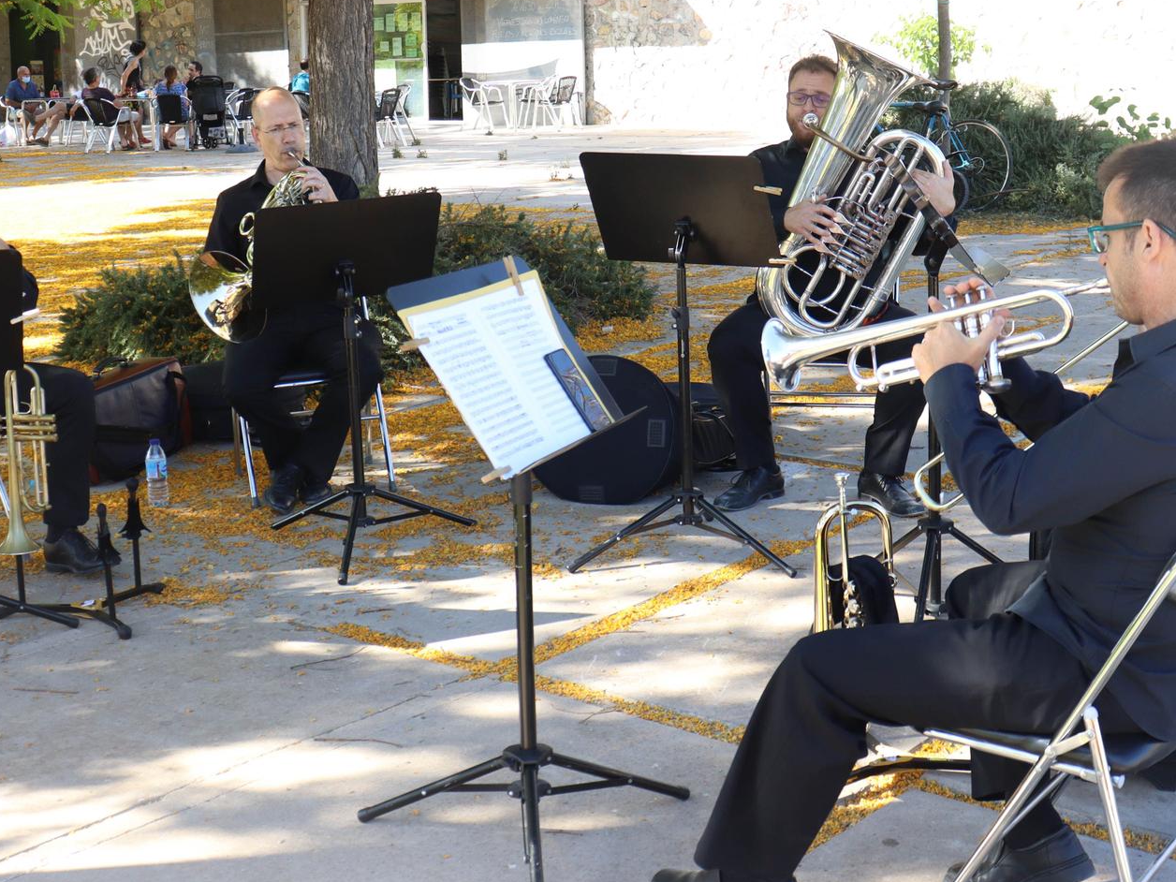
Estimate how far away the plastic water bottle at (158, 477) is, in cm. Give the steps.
Endpoints: (155, 438), (157, 507)
True size ≈ 26.5 cm
Apparent size = sqrt((157 - 155)^2 + (507 - 438)^2) = 69 px
Focal length ≈ 1600 px
Distance = focal length * true size / apparent size = 1600 * 26.5 / 69 = 614.5 cm
